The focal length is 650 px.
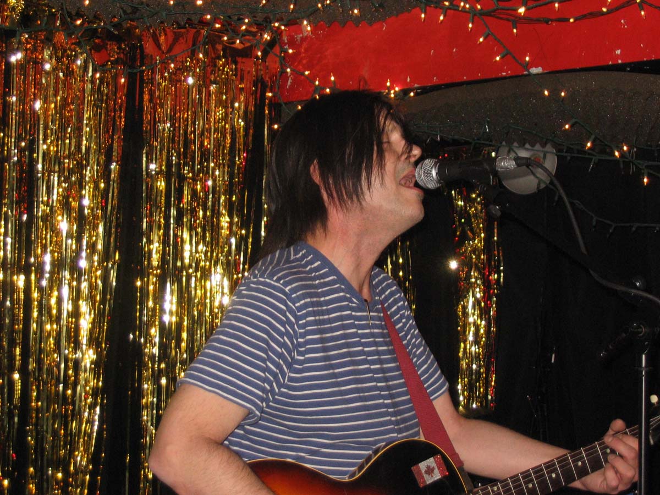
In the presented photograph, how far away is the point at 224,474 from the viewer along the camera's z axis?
1464 millimetres

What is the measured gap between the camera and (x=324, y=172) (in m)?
2.05

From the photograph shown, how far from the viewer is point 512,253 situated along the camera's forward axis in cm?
464

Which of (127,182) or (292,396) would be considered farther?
(127,182)

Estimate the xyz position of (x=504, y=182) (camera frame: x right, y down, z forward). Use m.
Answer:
(1.09, -0.41, 4.09)

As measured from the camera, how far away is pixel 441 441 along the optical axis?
2.00m

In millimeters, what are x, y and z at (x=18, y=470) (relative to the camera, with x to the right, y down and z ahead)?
(-1489, 1066, 3119)

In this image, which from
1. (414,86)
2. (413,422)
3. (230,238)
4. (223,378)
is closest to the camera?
(223,378)

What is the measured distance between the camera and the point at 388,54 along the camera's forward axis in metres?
3.04

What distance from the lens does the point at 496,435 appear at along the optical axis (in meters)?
2.13

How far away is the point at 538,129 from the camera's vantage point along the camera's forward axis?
3.35 meters

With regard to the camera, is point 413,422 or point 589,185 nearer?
point 413,422

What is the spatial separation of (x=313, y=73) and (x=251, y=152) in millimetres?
686

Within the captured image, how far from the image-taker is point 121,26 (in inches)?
130

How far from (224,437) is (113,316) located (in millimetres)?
2036

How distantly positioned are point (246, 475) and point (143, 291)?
2091 mm

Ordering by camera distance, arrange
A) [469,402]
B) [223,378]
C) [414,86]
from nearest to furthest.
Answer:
[223,378], [414,86], [469,402]

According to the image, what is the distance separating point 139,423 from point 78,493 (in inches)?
16.8

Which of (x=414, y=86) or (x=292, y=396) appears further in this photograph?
(x=414, y=86)

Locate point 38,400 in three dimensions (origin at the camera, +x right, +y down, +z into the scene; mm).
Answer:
(-1416, 745, 3172)

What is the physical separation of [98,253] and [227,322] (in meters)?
1.98

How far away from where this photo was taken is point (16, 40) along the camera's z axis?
313 cm

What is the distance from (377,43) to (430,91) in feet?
1.37
